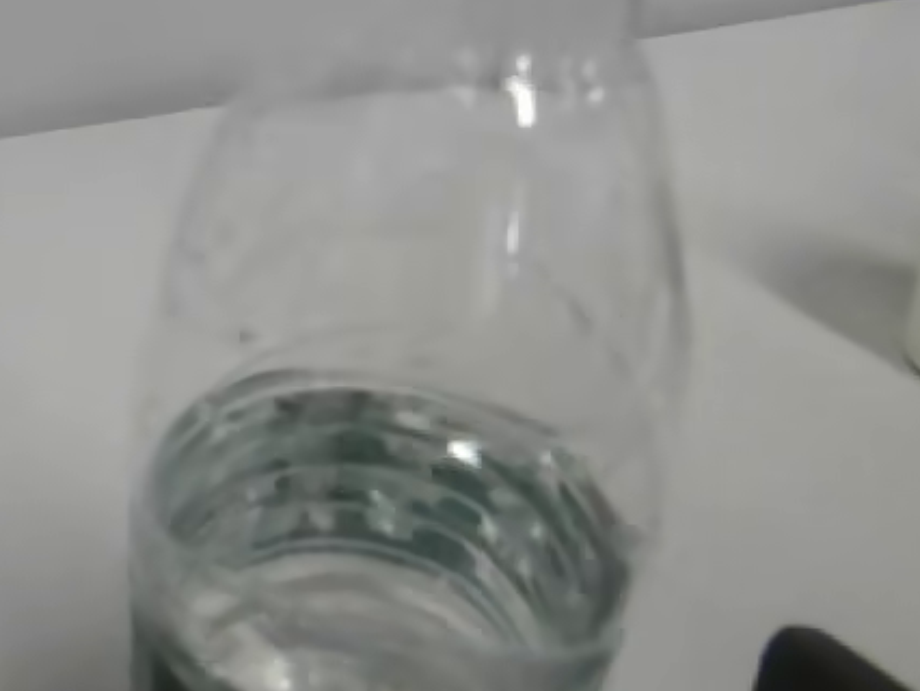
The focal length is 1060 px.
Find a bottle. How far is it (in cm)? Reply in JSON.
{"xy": [413, 368], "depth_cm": 30.3}
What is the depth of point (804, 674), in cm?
10.8
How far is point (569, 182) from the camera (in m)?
0.427
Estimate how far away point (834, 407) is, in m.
0.312
